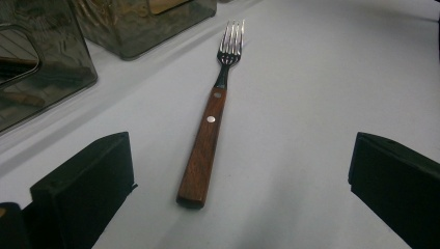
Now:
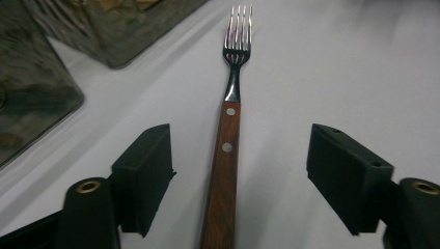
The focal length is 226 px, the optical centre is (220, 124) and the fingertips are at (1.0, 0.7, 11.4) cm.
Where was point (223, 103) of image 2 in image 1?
[212, 90]
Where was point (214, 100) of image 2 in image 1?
[205, 89]
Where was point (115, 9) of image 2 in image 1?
[132, 12]
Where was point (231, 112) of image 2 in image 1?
[217, 95]
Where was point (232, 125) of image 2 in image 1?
[218, 104]
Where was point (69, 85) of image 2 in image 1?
[87, 66]
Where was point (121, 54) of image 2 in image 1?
[133, 49]
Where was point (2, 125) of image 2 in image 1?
[32, 86]
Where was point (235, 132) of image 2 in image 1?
[219, 109]
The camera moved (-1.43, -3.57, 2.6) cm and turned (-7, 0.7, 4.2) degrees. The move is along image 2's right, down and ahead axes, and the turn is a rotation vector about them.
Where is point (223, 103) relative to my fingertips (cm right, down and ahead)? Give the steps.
Same point in image 1: (212, 90)
Lens distortion: small
Corrected for the turn = (212, 90) rotated by (7, -0.7, -4.2) degrees = (205, 62)
Parallax in y = 62 - 103 = -41 px
Pixels from centre = 62 - 124 = -62 px
Depth = (focal length * move down - pixels from centre * move ahead) / parallax = (226 * (-3.57) - (-62) * 2.6) / (-41) = (-806.82 - (-161.2)) / (-41) = -645.62 / (-41) = 15.7 cm
Right of the camera = (x - centre x) * depth / focal length = (223 - 220) * 15.7 / 226 = 0.2 cm
Down from the camera = (y - centre y) * depth / focal length = (103 - 124) * 15.7 / 226 = -1.5 cm
Offset = (right, down, depth) - fingertips = (0.2, -1.5, 15.7) - (1.0, 0.7, 11.4) = (-0.8, -2.2, 4.3) cm
Between the fingers? no
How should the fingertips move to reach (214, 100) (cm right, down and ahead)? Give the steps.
Same point in image 1: (205, 89)
Lens distortion: small
Corrected for the turn = (205, 89) rotated by (7, -0.7, -4.2) degrees = (198, 61)
Parallax in y = 61 - 100 = -39 px
Pixels from centre = 61 - 124 = -63 px
Depth = (focal length * move down - pixels from centre * move ahead) / parallax = (226 * (-3.57) - (-63) * 2.6) / (-39) = (-806.82 - (-163.8)) / (-39) = -643.02 / (-39) = 16.5 cm
Right of the camera = (x - centre x) * depth / focal length = (214 - 220) * 16.5 / 226 = -0.4 cm
Down from the camera = (y - centre y) * depth / focal length = (100 - 124) * 16.5 / 226 = -1.8 cm
Offset = (right, down, depth) - fingertips = (-0.4, -1.8, 16.5) - (1.0, 0.7, 11.4) = (-1.4, -2.5, 5.1) cm
Between the fingers? no
